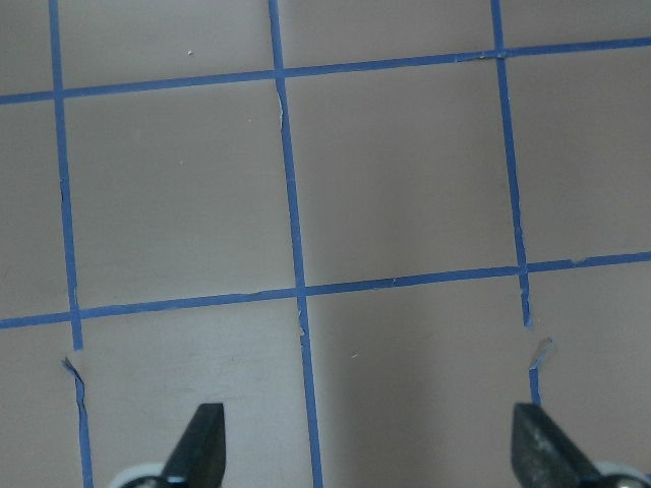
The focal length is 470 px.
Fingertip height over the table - 346 mm
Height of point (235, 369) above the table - 0 mm
